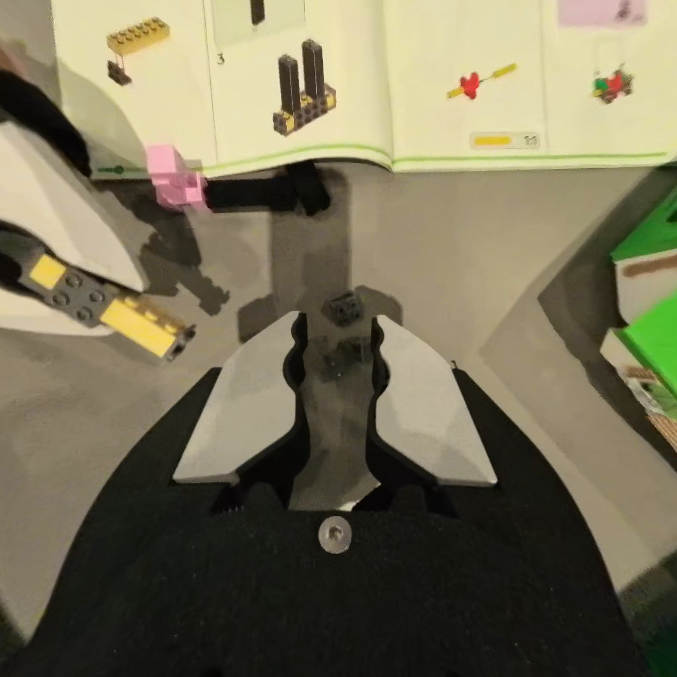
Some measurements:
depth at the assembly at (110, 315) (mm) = 102
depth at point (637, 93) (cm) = 18.6
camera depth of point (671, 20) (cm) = 18.6
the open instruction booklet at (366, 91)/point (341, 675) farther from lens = open instruction booklet at (366, 91)
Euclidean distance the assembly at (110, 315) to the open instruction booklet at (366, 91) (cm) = 17.5
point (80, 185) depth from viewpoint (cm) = 9.9
